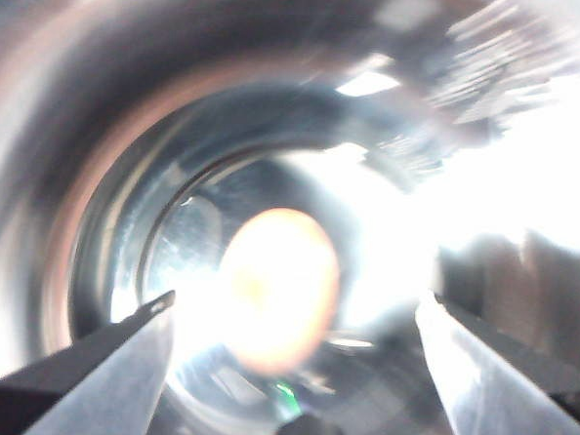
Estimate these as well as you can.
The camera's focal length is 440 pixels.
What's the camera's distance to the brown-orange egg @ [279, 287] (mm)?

211

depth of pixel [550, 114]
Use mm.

137

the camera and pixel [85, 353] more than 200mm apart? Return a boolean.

false

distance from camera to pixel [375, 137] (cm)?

20.0

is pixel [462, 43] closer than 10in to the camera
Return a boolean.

true

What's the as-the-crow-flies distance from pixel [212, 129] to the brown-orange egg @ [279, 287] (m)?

0.080

